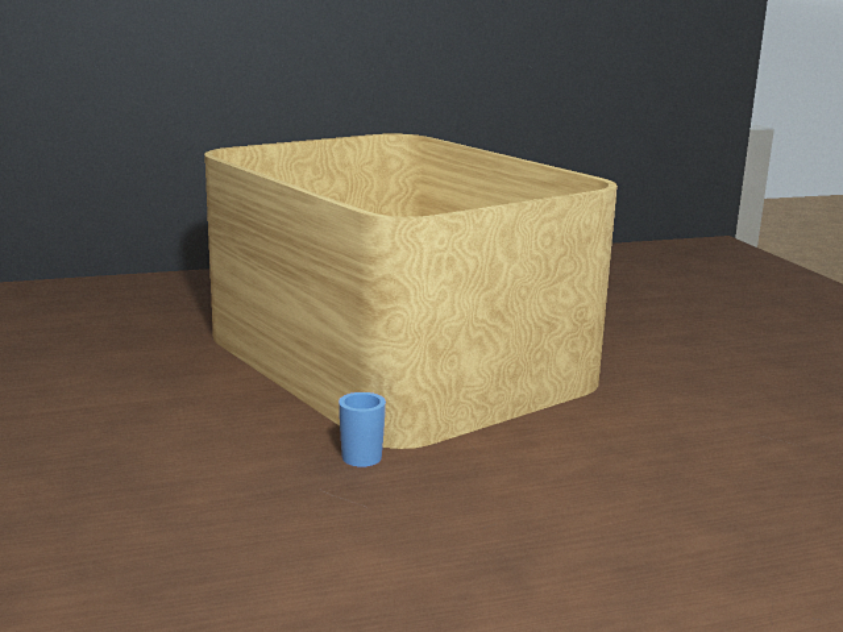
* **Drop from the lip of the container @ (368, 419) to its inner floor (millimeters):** 47
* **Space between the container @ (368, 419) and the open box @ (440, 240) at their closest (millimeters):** 6
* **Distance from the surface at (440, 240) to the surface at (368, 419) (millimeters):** 154
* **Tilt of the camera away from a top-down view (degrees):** 71
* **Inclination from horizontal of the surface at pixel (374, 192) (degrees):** 90
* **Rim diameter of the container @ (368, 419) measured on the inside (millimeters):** 29
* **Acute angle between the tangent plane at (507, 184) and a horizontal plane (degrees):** 90
